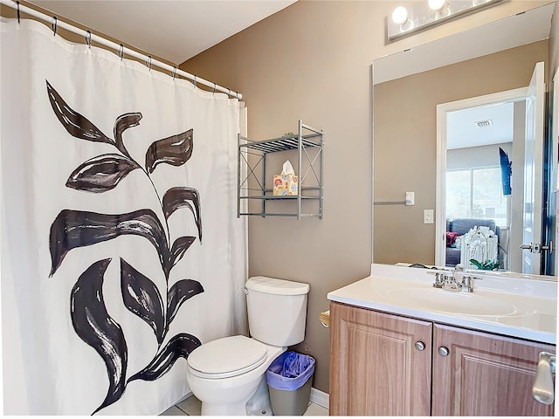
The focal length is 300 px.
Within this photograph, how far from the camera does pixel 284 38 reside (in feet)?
6.43

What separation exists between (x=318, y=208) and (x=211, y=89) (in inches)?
49.8

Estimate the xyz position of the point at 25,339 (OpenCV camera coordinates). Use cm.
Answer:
(-107, 55, 127)

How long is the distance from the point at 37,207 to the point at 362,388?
5.11 ft

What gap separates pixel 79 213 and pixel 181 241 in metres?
0.57

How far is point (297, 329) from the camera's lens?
180cm

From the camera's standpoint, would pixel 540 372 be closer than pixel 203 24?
Yes

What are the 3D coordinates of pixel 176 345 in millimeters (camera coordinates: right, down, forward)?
(-615, 814, 1802)

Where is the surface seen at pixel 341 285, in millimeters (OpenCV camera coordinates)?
(358, 439, 1747)

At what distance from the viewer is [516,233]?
1.29m

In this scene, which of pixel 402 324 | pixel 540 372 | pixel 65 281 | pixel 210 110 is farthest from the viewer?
pixel 210 110

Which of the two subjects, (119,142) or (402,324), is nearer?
(402,324)

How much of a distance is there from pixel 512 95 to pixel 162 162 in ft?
5.77

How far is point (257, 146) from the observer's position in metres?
1.97

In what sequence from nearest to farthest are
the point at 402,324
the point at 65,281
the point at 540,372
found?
the point at 540,372, the point at 402,324, the point at 65,281

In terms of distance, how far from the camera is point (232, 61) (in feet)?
7.39

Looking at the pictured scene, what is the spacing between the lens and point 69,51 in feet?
4.57

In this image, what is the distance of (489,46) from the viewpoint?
133cm

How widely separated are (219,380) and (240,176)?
1.27 m

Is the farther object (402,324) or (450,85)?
(450,85)

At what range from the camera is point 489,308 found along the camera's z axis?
1.21m

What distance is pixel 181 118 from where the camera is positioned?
1844mm

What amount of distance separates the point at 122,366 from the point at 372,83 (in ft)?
6.50
